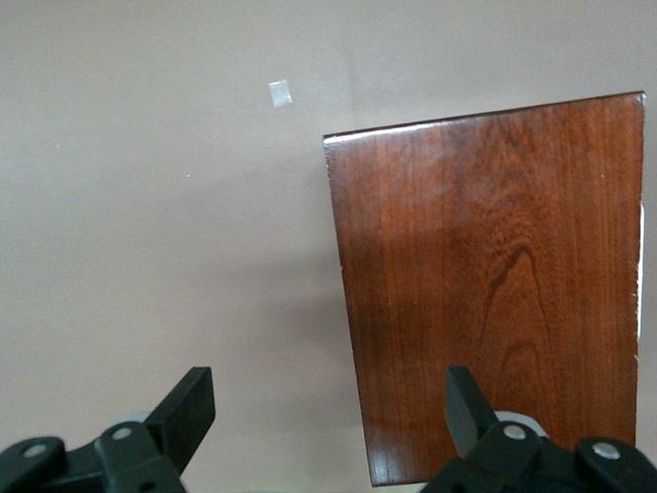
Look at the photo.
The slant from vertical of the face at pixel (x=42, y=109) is 90 deg.
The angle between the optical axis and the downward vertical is 12 deg.
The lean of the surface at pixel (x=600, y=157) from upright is 89 deg.
